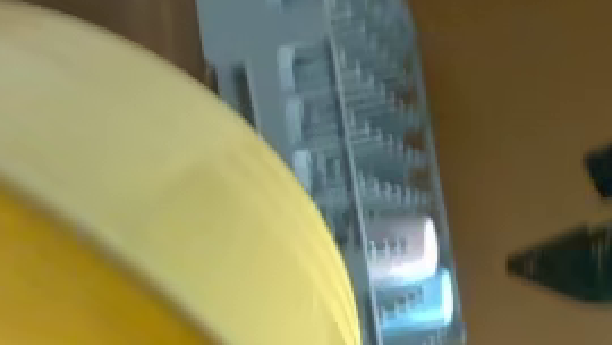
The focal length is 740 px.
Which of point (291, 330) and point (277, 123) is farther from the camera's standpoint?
point (277, 123)

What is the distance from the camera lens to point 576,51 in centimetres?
108.8

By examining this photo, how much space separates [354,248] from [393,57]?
381 mm

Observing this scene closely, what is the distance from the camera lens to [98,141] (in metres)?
0.078

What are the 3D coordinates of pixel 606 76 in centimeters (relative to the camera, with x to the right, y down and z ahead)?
(45.2, -14.5, 107.4)

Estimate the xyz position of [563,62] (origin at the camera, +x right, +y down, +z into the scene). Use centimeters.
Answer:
(39.2, -16.7, 109.5)

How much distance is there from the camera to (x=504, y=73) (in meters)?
1.122

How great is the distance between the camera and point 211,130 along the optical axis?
0.099 meters

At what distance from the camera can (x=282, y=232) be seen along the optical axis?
0.306 ft

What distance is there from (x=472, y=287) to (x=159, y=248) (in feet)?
3.630

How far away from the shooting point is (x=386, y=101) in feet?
2.579

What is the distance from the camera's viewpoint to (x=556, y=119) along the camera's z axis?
3.599 ft

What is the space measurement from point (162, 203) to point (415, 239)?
0.707 meters

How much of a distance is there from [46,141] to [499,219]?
1.100m

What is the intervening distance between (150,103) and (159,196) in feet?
0.060

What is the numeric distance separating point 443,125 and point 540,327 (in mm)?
346

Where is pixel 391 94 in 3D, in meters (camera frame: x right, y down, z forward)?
(0.097, -0.088, 0.826)

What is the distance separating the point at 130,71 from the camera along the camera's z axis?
0.096 meters

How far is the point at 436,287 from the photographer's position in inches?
32.50

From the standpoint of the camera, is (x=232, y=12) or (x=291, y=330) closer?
(x=291, y=330)

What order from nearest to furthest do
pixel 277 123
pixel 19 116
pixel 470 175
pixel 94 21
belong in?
pixel 19 116 → pixel 94 21 → pixel 277 123 → pixel 470 175

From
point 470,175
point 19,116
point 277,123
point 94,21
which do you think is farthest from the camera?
point 470,175

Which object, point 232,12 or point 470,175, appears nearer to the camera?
point 232,12
